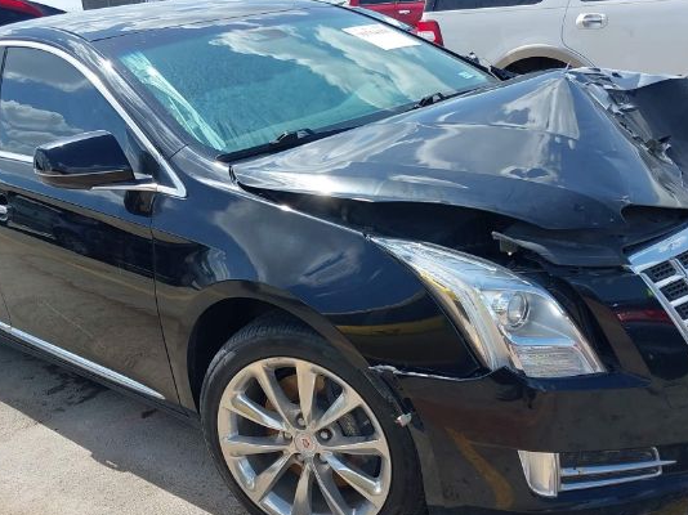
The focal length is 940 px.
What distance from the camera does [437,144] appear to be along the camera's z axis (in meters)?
2.89

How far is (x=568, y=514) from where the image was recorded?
2447 millimetres

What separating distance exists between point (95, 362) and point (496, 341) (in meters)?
1.86

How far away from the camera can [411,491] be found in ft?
8.73

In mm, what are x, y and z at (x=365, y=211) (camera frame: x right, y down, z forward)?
(60, -128, 2652)

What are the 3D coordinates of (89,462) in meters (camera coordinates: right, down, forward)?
(-1.02, 0.82, 3.73)

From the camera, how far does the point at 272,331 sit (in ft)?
9.23

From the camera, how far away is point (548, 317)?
2424 mm

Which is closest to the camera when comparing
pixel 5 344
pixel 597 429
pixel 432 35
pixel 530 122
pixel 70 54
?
pixel 597 429

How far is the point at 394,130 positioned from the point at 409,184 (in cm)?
50

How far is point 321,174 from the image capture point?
283cm

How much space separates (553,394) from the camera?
7.76 ft

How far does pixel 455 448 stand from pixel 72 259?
1.73 meters

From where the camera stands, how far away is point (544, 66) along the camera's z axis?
766cm

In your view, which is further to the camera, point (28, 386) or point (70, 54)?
point (28, 386)

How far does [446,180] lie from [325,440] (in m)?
0.86

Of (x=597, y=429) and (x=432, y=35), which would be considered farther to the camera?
(x=432, y=35)

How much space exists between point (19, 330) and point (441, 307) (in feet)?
7.70

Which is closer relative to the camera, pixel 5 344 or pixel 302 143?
pixel 302 143

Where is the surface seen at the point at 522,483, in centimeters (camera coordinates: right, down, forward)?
(47, 60, 246)

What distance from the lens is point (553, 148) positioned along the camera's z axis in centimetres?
278

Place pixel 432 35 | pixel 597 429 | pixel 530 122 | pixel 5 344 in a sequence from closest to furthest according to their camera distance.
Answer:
pixel 597 429, pixel 530 122, pixel 5 344, pixel 432 35

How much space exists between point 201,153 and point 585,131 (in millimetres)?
1234
